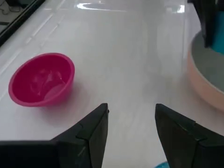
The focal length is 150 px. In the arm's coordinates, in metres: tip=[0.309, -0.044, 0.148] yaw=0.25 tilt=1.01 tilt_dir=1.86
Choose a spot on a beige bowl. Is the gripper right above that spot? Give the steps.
Beige bowl: pixel (223, 93)
Going straight down, the gripper lands at: (134, 159)
Error right in the picture ≈ 0.119 m
Error up in the picture ≈ 0.061 m
Picture right, in the arm's axes = (cos(yaw), sin(yaw)) = (cos(0.25), sin(0.25)) = (0.969, 0.247)
Picture up, in the arm's axes = (-sin(yaw), cos(yaw)) = (-0.247, 0.969)
Move = error right × picture right + error up × picture up = 0.119 × (0.969, 0.247) + 0.061 × (-0.247, 0.969) = (0.100, 0.089) m
Goal = tip + move = (0.309, -0.044) + (0.100, 0.089) = (0.409, 0.045) m
Distance to move = √(0.100² + 0.089²) = 0.134 m
Lined up (within 0.02 m)? 0.134 ≥ 0.02, so no
